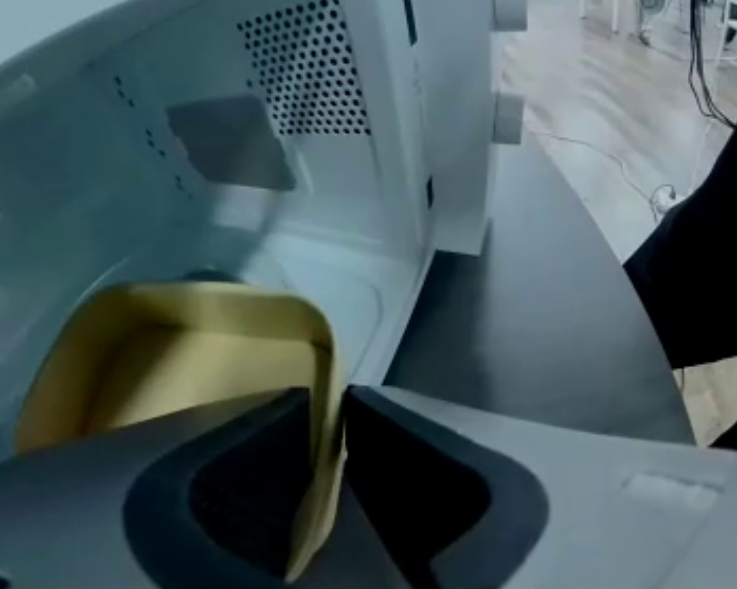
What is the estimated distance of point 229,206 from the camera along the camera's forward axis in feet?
0.80

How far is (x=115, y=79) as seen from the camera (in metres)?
0.16

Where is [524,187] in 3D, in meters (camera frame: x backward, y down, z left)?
(-0.292, -0.100, -0.157)

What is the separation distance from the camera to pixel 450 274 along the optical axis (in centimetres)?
25.5

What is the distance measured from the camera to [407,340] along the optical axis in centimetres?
23.3

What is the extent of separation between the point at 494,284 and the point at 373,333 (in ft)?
0.36

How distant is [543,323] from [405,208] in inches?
5.31

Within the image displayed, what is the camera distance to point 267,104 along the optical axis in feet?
0.47

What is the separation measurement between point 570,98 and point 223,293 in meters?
2.24

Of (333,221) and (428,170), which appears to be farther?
(333,221)

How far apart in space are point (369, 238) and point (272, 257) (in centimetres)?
7.8

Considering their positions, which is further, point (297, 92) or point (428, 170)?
point (428, 170)

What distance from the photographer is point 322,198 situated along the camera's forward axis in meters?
0.19

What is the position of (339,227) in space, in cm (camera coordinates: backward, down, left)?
(-20.8, -4.4, 1.9)

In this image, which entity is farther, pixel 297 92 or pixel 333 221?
pixel 333 221

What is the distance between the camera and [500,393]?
8.05 inches

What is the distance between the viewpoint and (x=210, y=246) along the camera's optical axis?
0.25 m

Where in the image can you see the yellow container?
[164,361]
